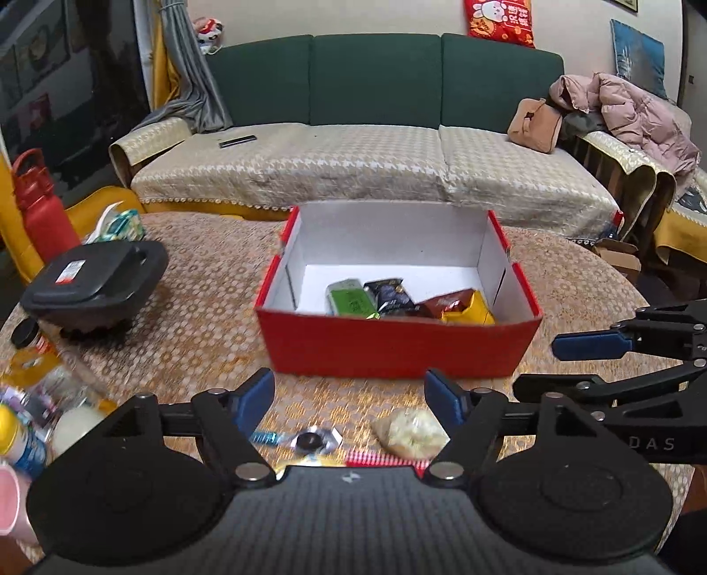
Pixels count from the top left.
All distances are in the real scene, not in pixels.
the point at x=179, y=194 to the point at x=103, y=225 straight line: 75.0 cm
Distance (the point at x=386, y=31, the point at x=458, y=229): 143.6 cm
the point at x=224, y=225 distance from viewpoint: 62.9 cm
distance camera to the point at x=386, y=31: 124.0 cm
